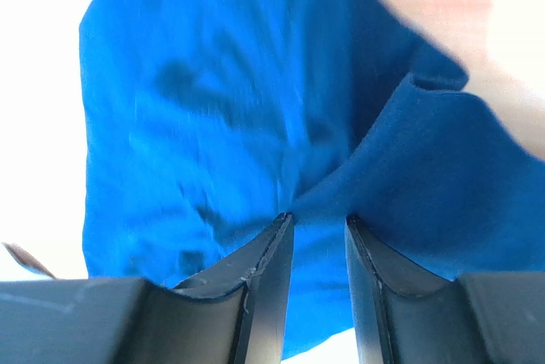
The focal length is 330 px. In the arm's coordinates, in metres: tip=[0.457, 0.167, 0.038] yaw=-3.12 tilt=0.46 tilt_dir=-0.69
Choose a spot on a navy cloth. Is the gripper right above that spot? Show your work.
Navy cloth: at (276, 106)
Where the gripper would land: (317, 218)
Error right in the picture ≈ -0.022 m
Error up in the picture ≈ 0.046 m
Picture right, in the arm's axes = (cos(yaw), sin(yaw)) = (cos(-3.12), sin(-3.12)) = (-1.000, -0.022)
Picture up, in the arm's axes = (-sin(yaw), cos(yaw)) = (0.022, -1.000)
Move = error right × picture right + error up × picture up = -0.022 × (-1.000, -0.022) + 0.046 × (0.022, -1.000) = (0.023, -0.046) m
Target = tip + move = (0.457, 0.167) + (0.023, -0.046) = (0.480, 0.121) m
Distance to move = √(0.023² + (-0.046)²) = 0.051 m
Lined up (within 0.02 m)? 0.051 ≥ 0.02, so no
